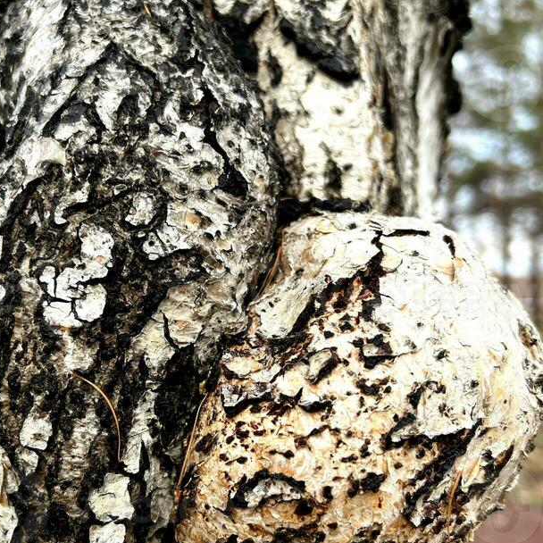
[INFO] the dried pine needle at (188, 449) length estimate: 3 cm.
